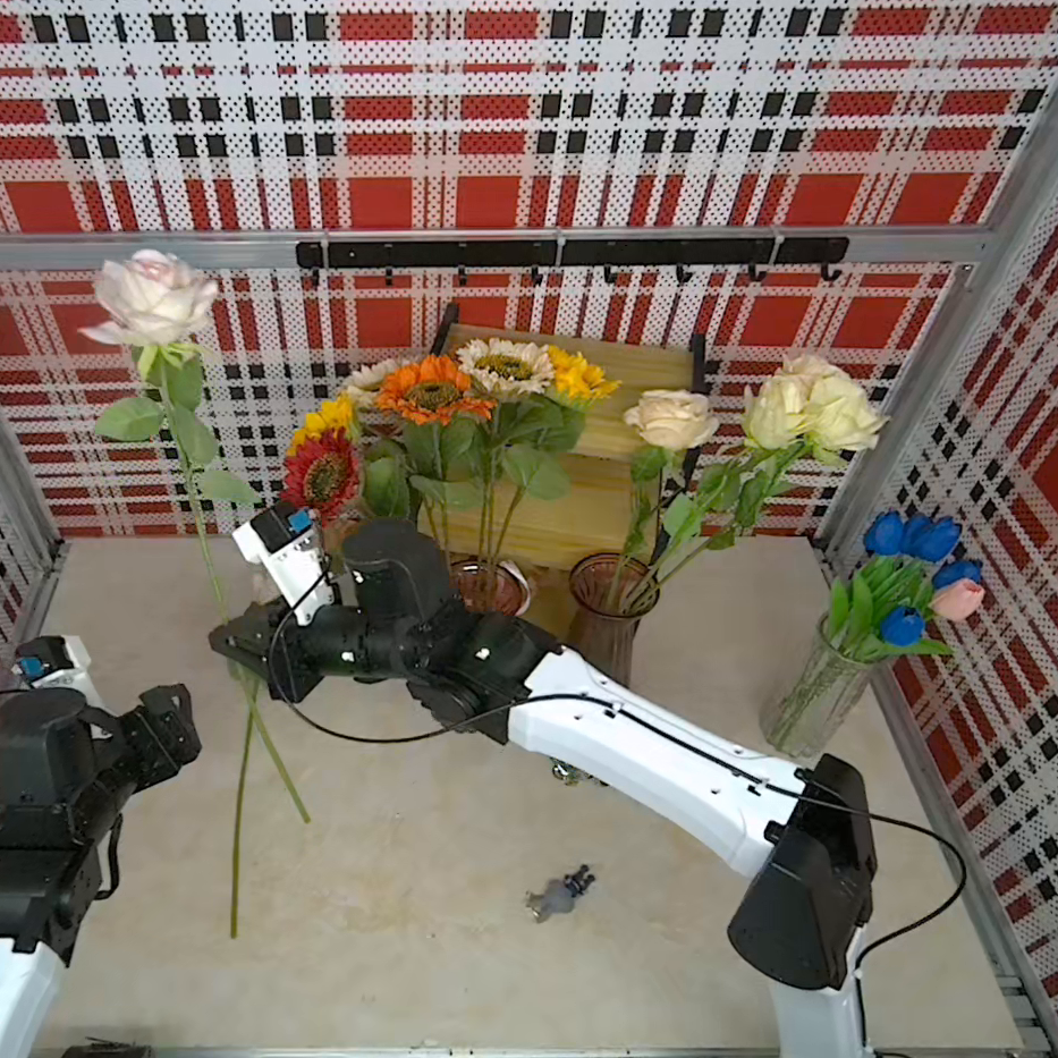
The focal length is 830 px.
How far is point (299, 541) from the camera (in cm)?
63.5
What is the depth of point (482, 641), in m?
0.594
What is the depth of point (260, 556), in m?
0.637
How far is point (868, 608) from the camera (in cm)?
86.1
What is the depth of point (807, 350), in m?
1.052
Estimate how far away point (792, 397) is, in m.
0.712
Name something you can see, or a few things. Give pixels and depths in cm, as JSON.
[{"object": "beige daisy flower", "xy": [515, 374], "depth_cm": 74.9}, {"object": "yellow flower back", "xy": [338, 411], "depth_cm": 75.4}, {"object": "clear glass vase", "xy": [835, 686], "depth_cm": 90.3}]
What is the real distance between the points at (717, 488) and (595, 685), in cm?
31.9
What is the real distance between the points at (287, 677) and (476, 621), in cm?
15.0
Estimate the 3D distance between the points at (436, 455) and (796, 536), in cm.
73.9
